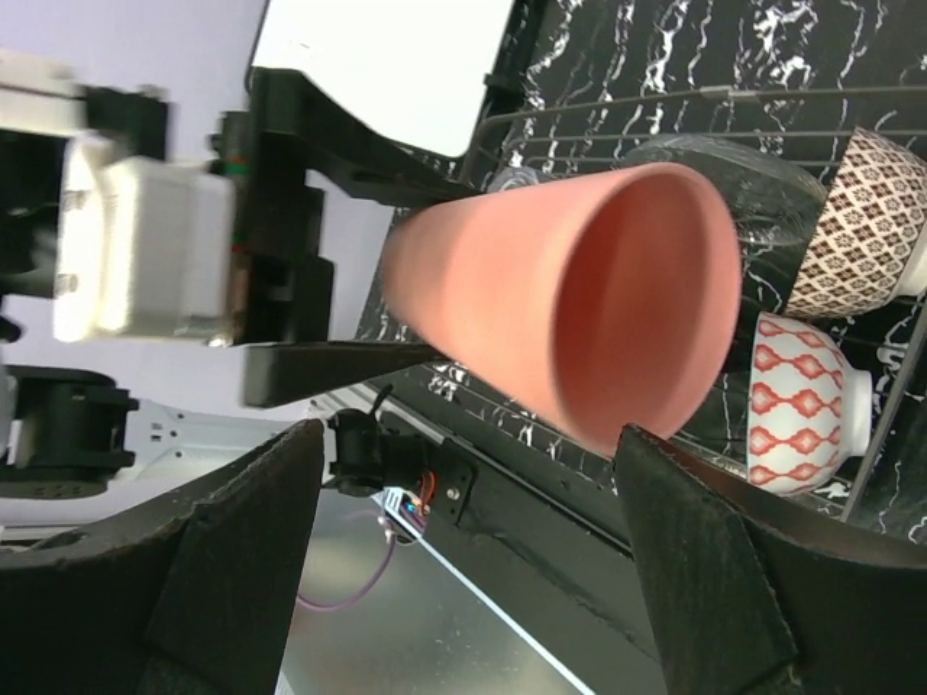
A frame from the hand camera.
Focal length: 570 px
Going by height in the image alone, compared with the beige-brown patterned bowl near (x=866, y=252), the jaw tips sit lower.
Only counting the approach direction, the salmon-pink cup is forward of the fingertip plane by 79 millimeters.
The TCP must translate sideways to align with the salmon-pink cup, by 47 millimeters right.
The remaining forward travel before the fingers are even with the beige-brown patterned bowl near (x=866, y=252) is 146 millimeters.
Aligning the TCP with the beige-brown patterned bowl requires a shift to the right.
